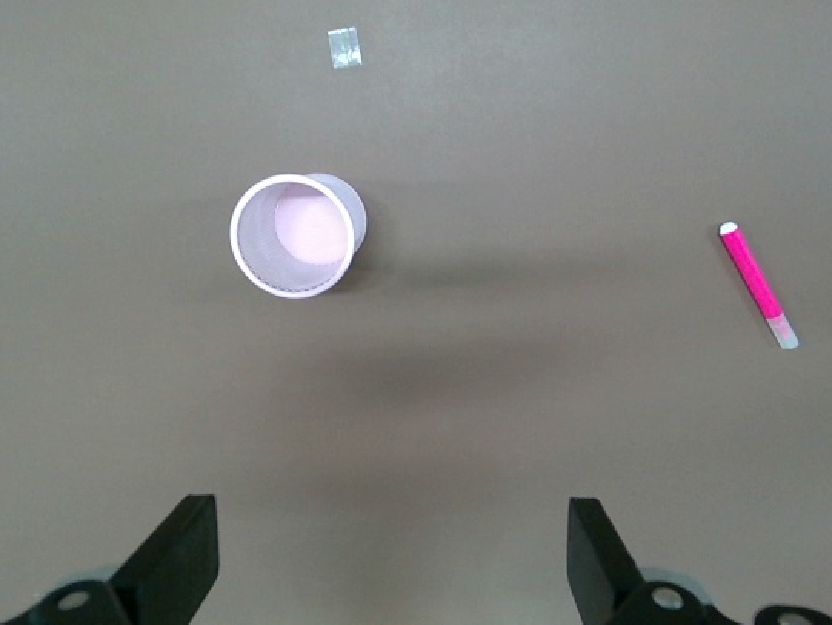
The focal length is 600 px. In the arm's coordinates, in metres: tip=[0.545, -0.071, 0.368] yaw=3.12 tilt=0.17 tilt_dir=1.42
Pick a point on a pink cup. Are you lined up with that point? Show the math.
Pink cup: at (292, 236)
Where the gripper would land: (429, 249)
Offset right in the picture ≈ -0.117 m
Offset up in the picture ≈ 0.015 m
Picture right, in the arm's axes = (cos(yaw), sin(yaw)) = (cos(3.12), sin(3.12)) = (-1.000, 0.022)
Picture up, in the arm's axes = (-sin(yaw), cos(yaw)) = (-0.022, -1.000)
Move = offset right × picture right + offset up × picture up = -0.117 × (-1.000, 0.022) + 0.015 × (-0.022, -1.000) = (0.117, -0.018) m
Goal = tip + move = (0.545, -0.071) + (0.117, -0.018) = (0.662, -0.089) m
Distance to move = √(0.117² + (-0.018)²) = 0.118 m
Lined up (within 0.02 m)? 0.118 ≥ 0.02, so no
